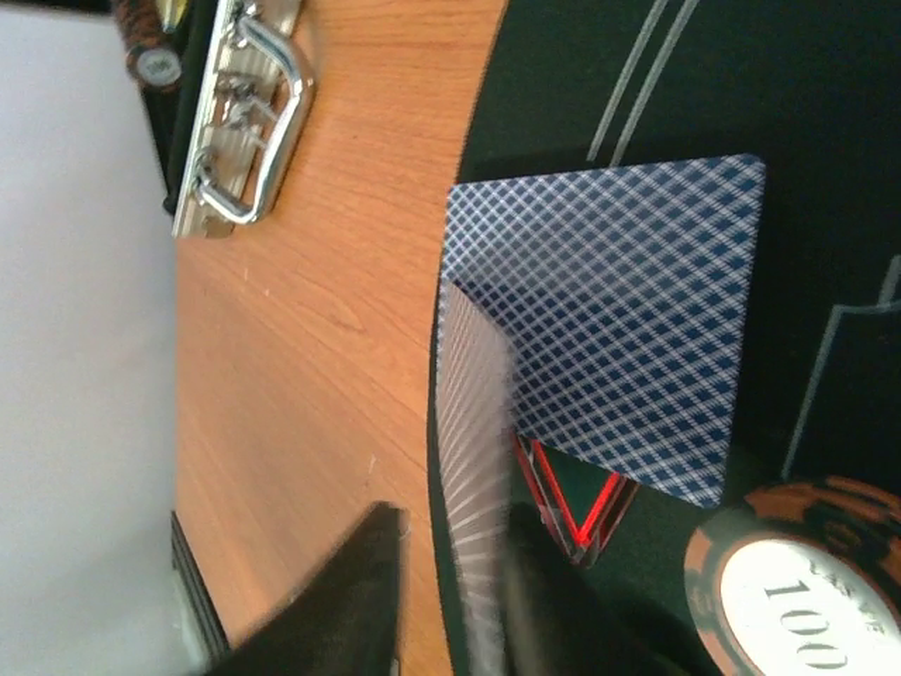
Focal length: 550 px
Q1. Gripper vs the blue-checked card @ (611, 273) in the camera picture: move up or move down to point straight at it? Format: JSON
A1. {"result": "up"}

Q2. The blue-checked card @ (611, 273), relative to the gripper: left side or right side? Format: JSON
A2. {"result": "right"}

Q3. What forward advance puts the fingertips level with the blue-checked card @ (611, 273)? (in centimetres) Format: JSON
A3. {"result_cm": 3.9}

